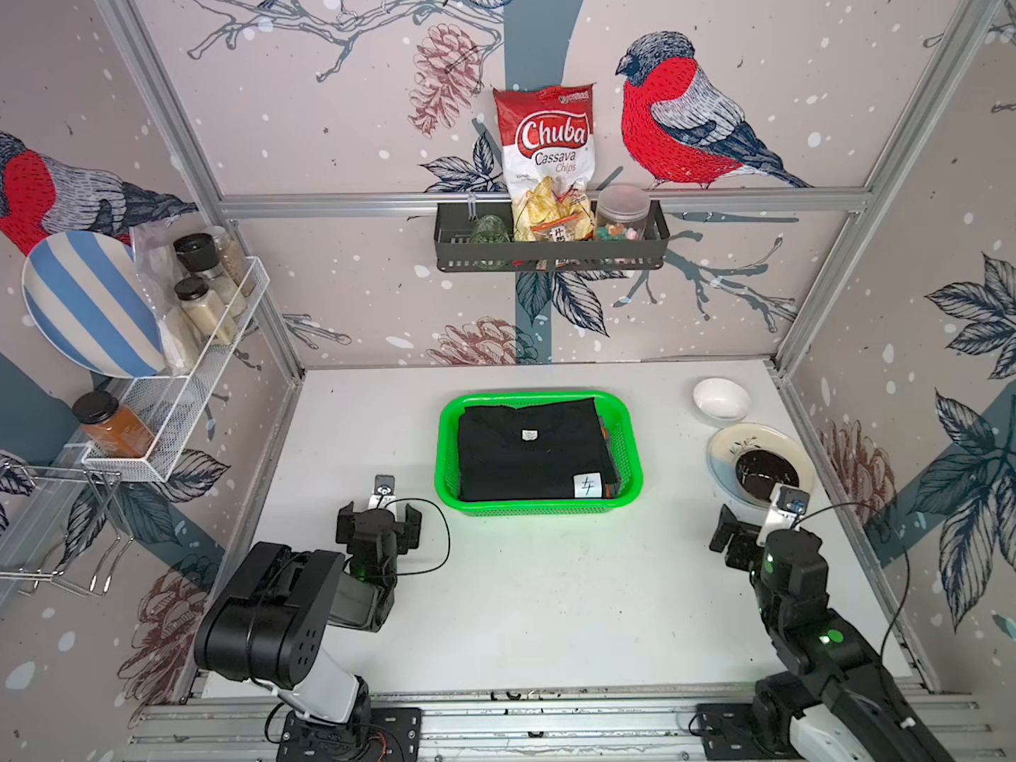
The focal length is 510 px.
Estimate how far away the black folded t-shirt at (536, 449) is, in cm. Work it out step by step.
Actual size ≈ 31.0 cm
Opposite edges: (457, 449), (614, 449)
Apparent size = 614 − 457 = 157 px
Depth = focal length × actual size ÷ apparent size = 510 × 31.0 ÷ 157 = 100.7 cm
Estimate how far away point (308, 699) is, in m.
0.55
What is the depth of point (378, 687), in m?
0.80
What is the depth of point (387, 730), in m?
0.75
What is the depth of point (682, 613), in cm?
87.0
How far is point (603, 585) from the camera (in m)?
0.90
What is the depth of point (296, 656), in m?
0.46
